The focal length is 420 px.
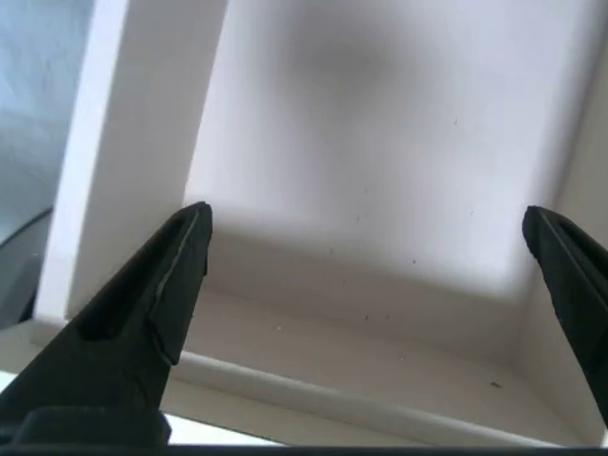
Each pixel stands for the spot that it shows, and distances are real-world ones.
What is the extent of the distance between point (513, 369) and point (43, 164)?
2.676 ft

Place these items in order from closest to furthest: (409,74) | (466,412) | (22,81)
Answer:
1. (466,412)
2. (409,74)
3. (22,81)

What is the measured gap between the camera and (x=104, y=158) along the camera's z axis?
280mm

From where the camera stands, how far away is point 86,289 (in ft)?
0.951

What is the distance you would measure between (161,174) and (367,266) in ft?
0.637

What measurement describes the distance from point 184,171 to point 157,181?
0.041 m

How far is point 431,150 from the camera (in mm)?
359

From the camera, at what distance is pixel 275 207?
0.388 metres

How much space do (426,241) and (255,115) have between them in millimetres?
193

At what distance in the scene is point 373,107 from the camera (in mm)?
361

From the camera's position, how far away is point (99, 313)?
3.69 inches

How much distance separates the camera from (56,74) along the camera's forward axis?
0.768 meters

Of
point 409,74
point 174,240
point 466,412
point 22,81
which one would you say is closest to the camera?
point 174,240

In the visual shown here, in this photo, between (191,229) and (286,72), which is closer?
(191,229)

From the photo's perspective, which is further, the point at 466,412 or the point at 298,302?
the point at 298,302

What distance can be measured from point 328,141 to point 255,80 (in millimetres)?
85

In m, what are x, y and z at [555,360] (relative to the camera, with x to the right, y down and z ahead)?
(0.184, 0.097, 0.289)

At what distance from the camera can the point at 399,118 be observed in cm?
35.9

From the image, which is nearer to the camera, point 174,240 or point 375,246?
point 174,240

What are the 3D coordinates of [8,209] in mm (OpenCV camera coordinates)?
(-536, -33, 802)

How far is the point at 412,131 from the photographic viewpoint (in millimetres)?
359

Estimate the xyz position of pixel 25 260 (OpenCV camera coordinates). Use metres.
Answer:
(-0.352, 0.041, 0.559)

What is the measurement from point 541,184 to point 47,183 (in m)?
0.799
